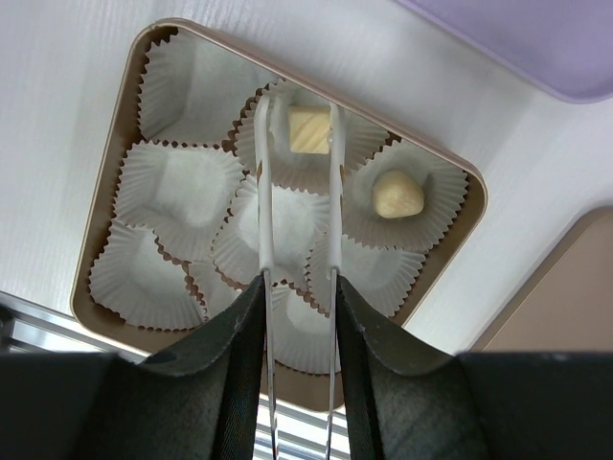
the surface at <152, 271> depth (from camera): 10.3 inches.
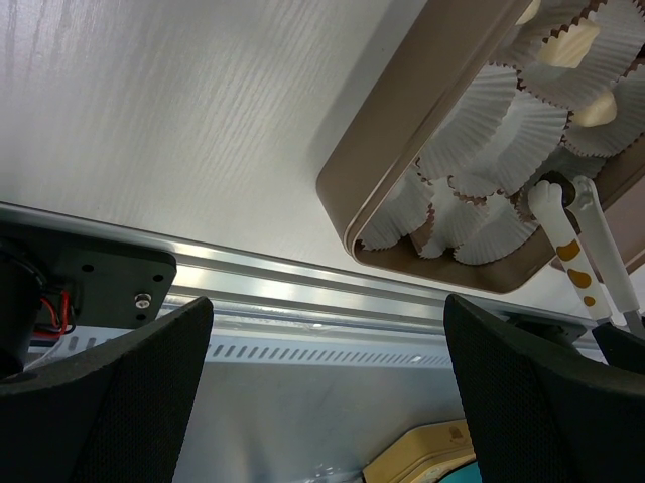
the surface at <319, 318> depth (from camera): 14.2 inches.
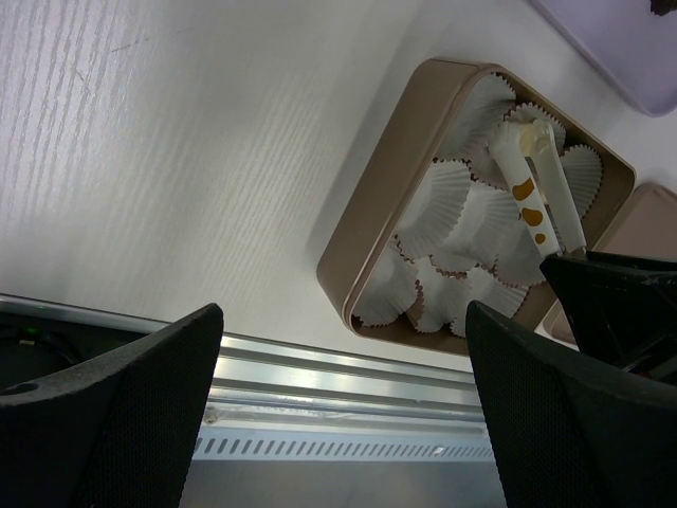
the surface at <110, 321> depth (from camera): 10.5 inches.
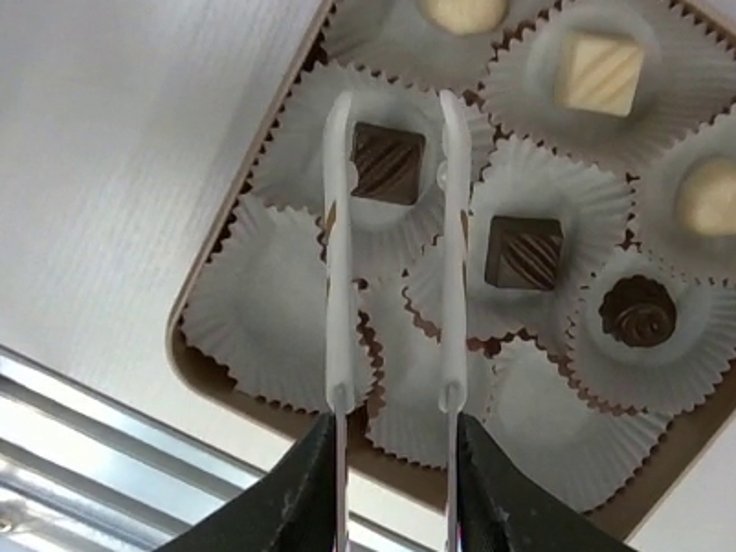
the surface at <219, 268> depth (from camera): 10.2 inches.
